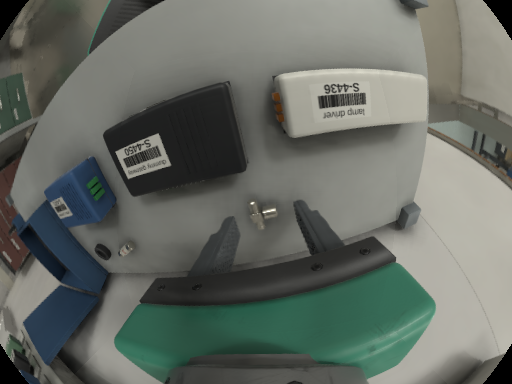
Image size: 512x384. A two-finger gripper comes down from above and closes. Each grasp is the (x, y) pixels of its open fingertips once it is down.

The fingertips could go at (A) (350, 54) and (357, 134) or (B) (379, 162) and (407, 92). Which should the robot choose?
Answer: A

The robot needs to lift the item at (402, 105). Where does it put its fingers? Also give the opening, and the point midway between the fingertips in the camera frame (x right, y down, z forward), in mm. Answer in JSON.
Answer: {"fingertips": [[350, 57], [357, 131]], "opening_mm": 70, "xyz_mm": [87, -84, 124]}

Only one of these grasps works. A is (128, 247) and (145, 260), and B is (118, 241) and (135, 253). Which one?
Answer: B

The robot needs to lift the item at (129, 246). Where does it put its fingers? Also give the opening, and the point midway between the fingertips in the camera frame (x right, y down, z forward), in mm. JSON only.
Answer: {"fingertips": [[118, 241], [135, 253]], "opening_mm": 36, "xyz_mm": [-210, 91, 230]}

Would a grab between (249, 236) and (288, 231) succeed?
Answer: No

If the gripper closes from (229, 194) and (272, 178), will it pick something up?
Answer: No

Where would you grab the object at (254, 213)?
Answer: [[241, 214], [286, 206]]

